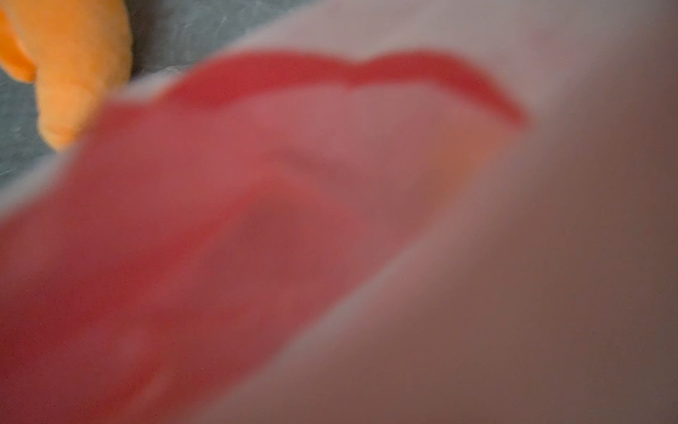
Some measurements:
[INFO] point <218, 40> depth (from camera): 18.3 centimetres
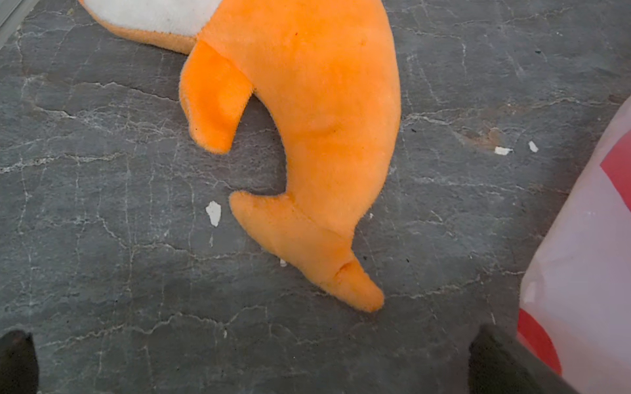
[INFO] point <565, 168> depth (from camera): 20.8 centimetres
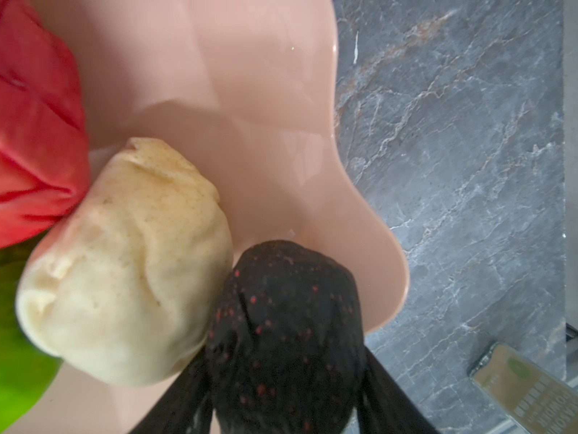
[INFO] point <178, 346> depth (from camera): 8.0 centimetres
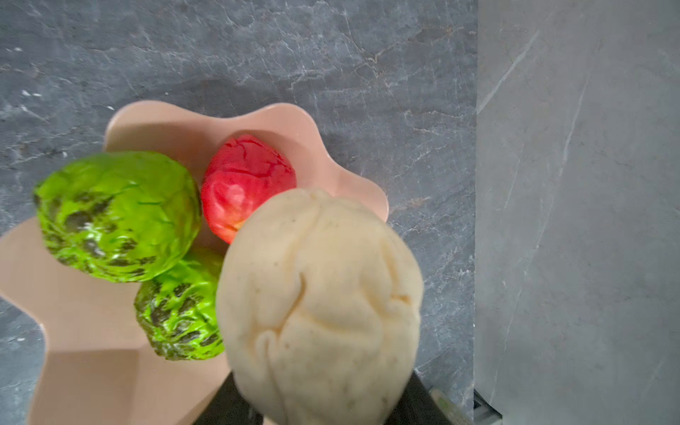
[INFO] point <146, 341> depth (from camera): 18.1 centimetres
